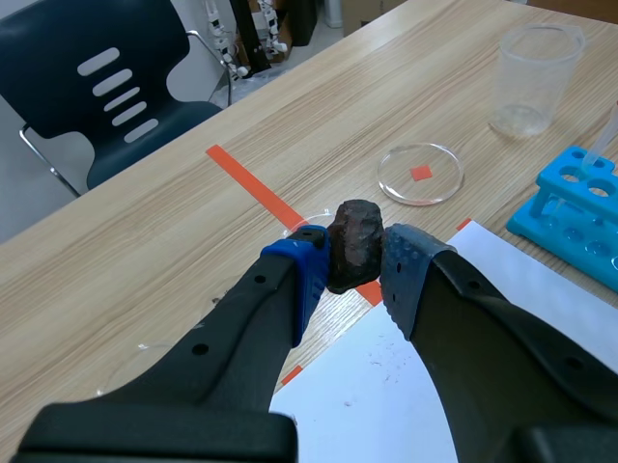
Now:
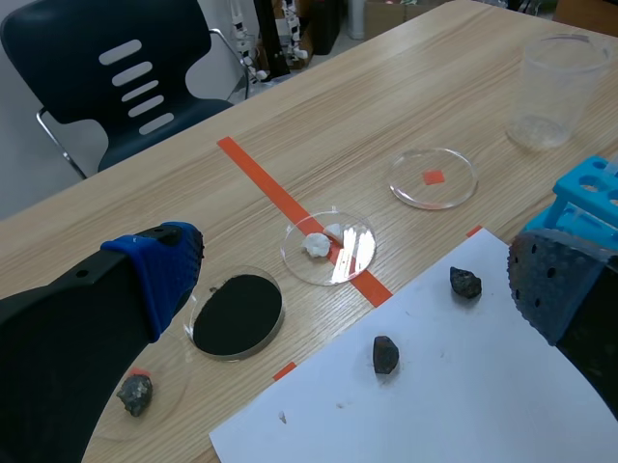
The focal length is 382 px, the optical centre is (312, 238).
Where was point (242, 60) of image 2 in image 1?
[222, 59]
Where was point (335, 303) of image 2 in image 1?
[335, 305]
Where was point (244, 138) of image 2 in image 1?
[233, 145]
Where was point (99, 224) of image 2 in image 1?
[97, 242]
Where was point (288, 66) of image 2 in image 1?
[268, 60]
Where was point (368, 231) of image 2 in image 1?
hidden
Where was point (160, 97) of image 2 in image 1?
[143, 104]
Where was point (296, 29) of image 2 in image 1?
[274, 22]
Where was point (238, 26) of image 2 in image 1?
[215, 23]
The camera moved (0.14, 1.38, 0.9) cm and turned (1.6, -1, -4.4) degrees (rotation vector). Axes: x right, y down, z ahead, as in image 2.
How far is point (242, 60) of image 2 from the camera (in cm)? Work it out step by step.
Match in image 1: (222, 59)
Lens distortion: small
With the camera's turn undone = (222, 59) rotated by (-1.6, 1, 4.4) degrees = (243, 66)
Shift in y = 66 − 60 = 6 px, too small to triangulate
Estimated depth ≈ 157.5 cm
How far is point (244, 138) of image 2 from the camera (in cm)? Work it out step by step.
Match in image 1: (233, 145)
Lens distortion: small
With the camera's turn undone = (233, 145) rotated by (-1.6, 1, 4.4) degrees = (247, 151)
Shift in y = 151 − 138 = 13 px
Pixels from centre = 151 − 238 = -87 px
Depth = (focal length × move down − pixels from centre × move ahead) ÷ shift = (382 × 1.38 − (-87) × 0.9) ÷ 13 = (527.16 − (-78.3)) ÷ 13 = 605.46 ÷ 13 = 46.6 cm
